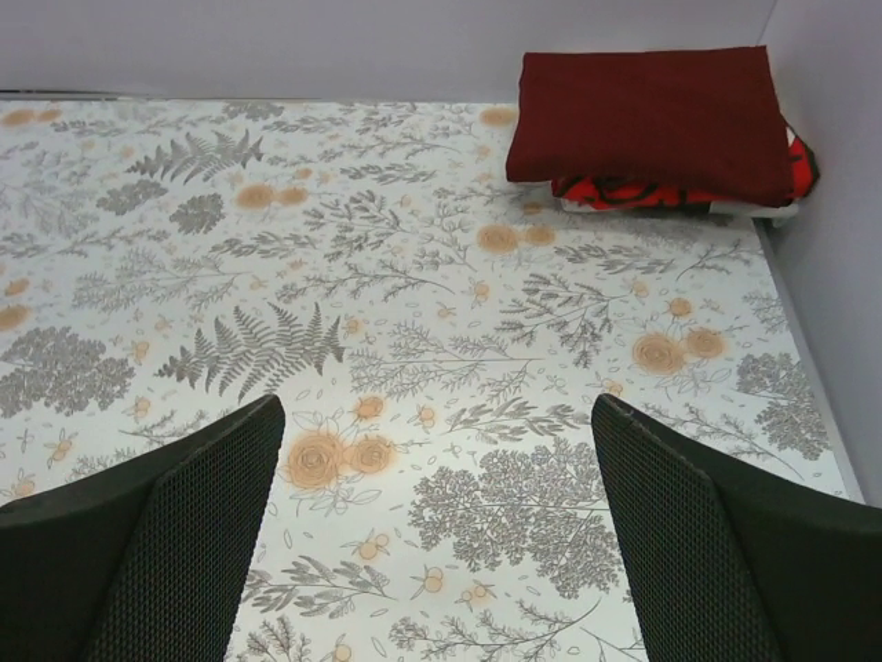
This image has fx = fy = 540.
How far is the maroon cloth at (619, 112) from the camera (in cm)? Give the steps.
Physical size ≈ 24.4 cm
Endpoints: (520, 102), (786, 129)
Size in the image = √((786 − 520)² + (129 − 102)²) = 267 px
Depth = focal length × physical size / size in the image = 540 × 24.4 / 267 = 49.3 cm
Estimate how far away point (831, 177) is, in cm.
46.1
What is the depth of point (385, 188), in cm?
56.9
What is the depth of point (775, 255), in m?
0.531
